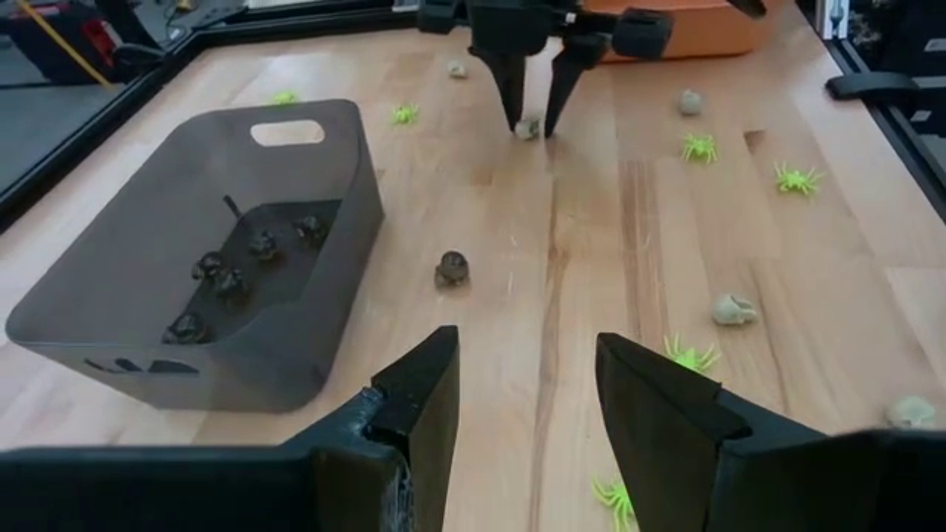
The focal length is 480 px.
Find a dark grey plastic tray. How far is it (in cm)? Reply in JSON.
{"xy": [222, 186], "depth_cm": 36.5}
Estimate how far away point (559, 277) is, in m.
0.30
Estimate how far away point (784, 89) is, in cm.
39.4
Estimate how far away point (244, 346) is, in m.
0.21
